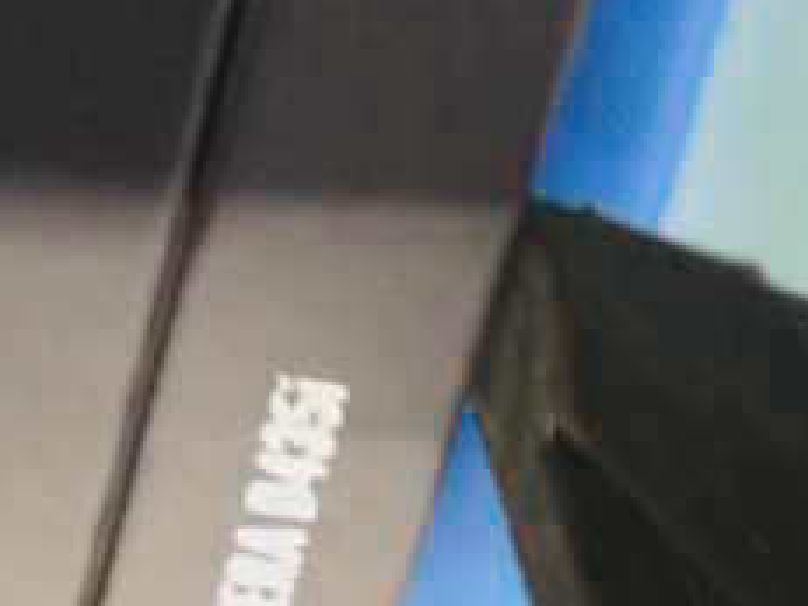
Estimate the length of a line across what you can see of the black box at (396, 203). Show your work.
True size ~ 1.9 cm
Edge pixels: (212, 154), (509, 233)
Apparent size = sqrt((509 - 212)**2 + (233 - 154)**2) = 307 px
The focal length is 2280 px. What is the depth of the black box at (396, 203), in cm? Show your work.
Depth = focal length * true size / apparent size = 2280 * 1.9 / 307 = 14.1 cm
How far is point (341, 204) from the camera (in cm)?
14.4
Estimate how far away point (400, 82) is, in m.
0.14
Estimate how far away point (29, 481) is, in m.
0.15
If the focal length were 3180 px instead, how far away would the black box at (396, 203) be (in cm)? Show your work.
Depth = focal length * true size / apparent size = 3180 * 1.9 / 307 = 19.7 cm
